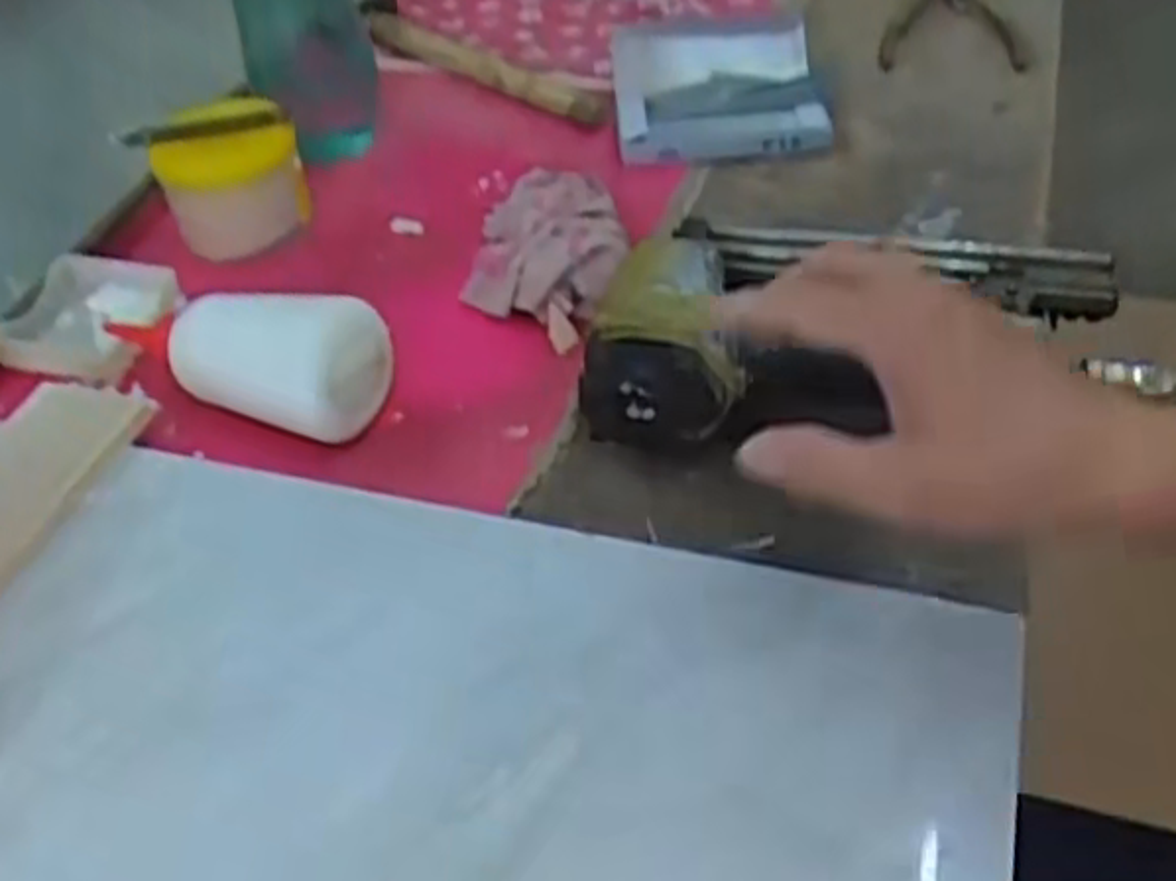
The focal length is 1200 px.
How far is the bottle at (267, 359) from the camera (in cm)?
57.3
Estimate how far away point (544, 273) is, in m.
0.613
